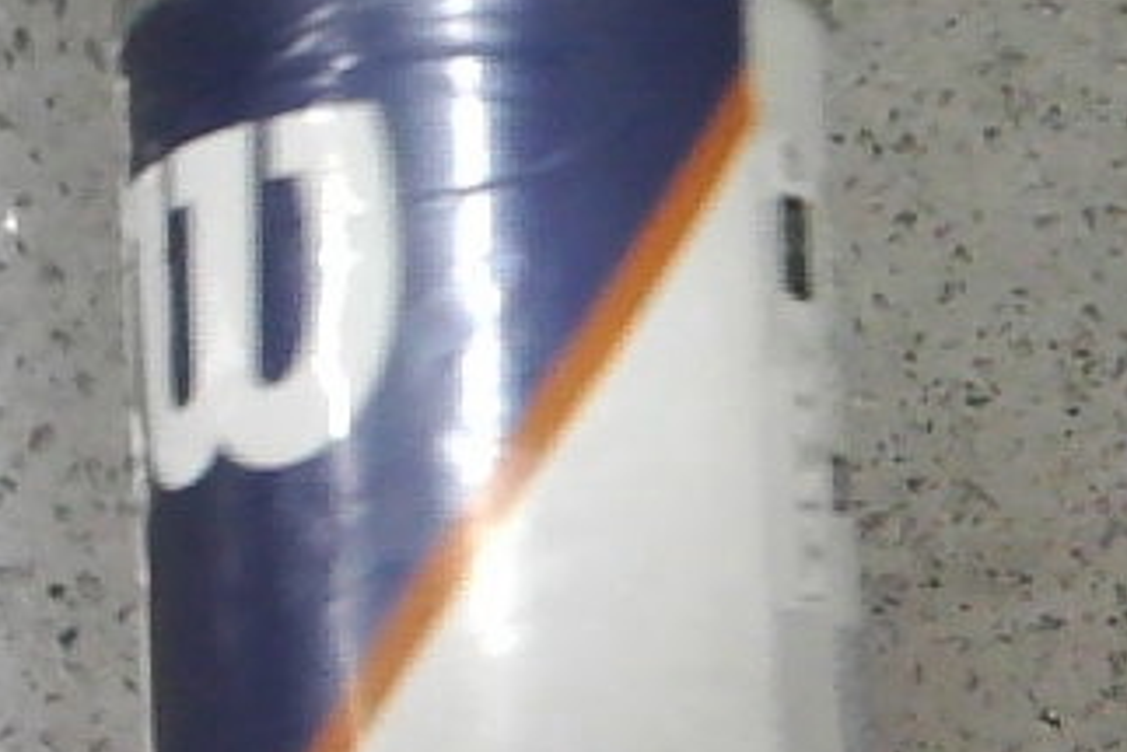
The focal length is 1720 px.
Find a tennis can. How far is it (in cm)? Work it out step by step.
Position in the image: (495, 638)
Edge pixels: (153, 669), (853, 645)
Size in the image = √((853 − 153)² + (669 − 645)²) = 700 px
Physical size ≈ 5.2 cm
Distance from the camera = focal length × physical size / size in the image = 1720 × 5.2 / 700 = 12.8 cm
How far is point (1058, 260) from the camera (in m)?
0.24
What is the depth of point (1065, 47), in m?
0.25
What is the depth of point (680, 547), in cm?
12.2
